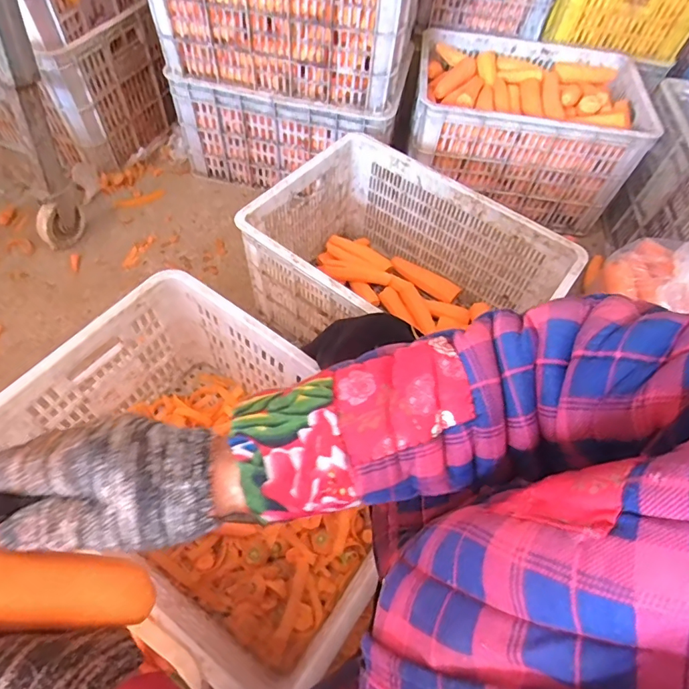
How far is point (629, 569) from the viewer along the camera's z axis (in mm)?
154

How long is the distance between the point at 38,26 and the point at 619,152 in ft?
4.01

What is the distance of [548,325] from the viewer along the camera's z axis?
268 mm

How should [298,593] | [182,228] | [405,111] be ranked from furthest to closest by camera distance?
[405,111], [182,228], [298,593]

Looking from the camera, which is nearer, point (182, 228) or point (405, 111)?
point (182, 228)

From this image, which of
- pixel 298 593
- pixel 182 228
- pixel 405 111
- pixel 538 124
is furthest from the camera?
pixel 405 111

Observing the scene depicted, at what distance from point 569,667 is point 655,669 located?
29 mm

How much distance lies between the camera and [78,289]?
41.04 inches

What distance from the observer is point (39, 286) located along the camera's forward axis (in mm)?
1030

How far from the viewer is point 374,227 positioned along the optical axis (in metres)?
1.10

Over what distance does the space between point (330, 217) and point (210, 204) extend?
0.34 metres

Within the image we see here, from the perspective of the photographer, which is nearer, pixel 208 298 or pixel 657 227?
pixel 208 298

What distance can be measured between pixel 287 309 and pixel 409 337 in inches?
17.22

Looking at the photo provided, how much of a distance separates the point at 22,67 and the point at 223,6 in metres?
0.38

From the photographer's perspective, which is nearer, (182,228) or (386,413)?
(386,413)

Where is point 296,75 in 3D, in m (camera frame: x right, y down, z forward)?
(-0.099, -0.557, 0.962)

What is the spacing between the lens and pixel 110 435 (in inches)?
9.61

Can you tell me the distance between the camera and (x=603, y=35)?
1.19m

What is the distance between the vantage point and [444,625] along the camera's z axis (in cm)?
21.1

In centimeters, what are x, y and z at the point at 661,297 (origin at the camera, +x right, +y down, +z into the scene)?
(52.5, -7.8, 76.7)

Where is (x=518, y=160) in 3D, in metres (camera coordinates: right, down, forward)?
(0.399, -0.422, 1.067)

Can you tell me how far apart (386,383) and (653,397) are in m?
0.13

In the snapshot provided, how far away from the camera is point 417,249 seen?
1.06 metres
